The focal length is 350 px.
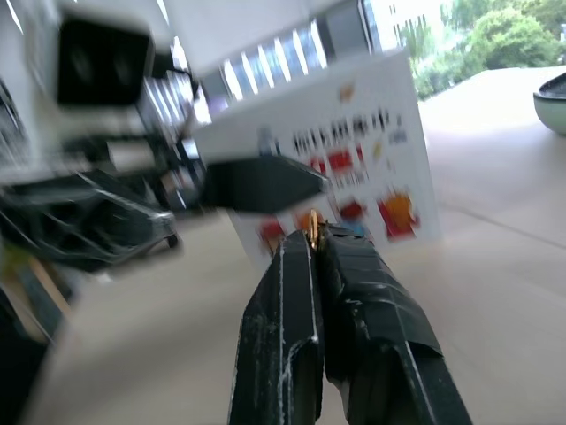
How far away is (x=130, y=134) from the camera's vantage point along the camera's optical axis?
161 millimetres

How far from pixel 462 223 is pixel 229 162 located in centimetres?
20.4

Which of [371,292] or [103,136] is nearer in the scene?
[371,292]

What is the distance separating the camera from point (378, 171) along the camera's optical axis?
0.809 ft

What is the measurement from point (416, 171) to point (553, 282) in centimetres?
10.1

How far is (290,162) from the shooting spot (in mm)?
145

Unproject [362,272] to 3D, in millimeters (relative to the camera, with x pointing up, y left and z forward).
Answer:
(-12, -17, 69)

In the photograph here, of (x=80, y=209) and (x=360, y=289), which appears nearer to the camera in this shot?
(x=360, y=289)

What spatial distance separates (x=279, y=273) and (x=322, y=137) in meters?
0.191

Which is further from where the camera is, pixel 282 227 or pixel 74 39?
pixel 282 227

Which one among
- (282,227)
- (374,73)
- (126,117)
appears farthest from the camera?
(282,227)

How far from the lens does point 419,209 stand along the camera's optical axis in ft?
0.822

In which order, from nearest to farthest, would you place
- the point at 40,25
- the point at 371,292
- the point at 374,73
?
the point at 371,292 < the point at 40,25 < the point at 374,73

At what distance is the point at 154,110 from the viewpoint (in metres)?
0.169

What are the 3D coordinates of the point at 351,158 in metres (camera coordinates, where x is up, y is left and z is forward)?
(0.039, -0.052, 0.248)

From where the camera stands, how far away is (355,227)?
0.879ft

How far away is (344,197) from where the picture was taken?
261 mm

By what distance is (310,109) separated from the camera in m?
0.242

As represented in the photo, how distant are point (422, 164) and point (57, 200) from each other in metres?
0.214

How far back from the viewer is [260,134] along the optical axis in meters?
0.259

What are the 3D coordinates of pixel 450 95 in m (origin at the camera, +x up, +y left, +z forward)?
(0.204, -0.299, 0.601)

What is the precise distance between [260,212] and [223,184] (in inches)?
0.93
